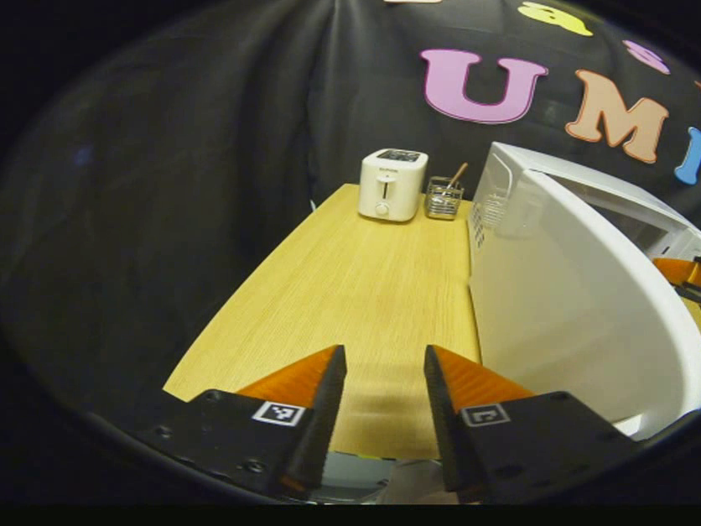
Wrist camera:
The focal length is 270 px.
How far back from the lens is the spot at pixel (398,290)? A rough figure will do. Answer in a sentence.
Its depth is about 385 mm.

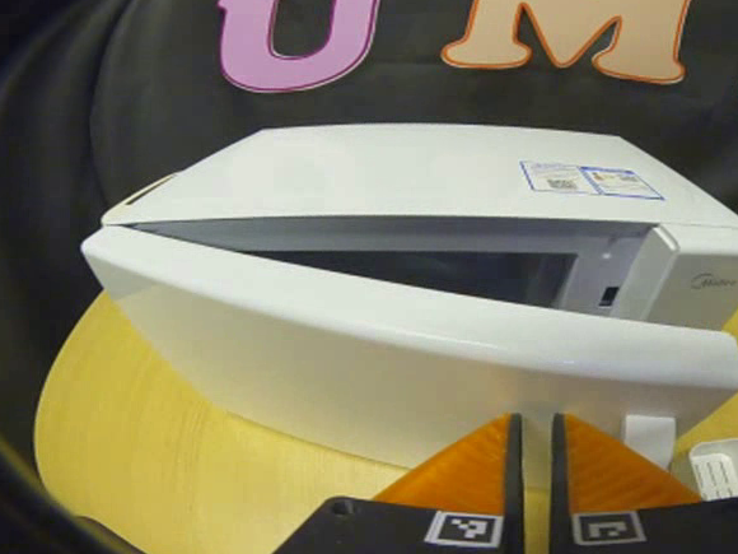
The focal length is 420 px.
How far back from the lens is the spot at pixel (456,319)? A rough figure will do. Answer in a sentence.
Its depth is about 126 mm.

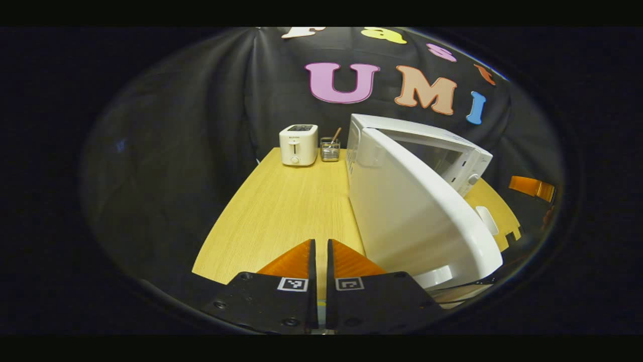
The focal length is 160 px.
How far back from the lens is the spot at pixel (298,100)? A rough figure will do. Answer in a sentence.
Its depth is about 632 mm.

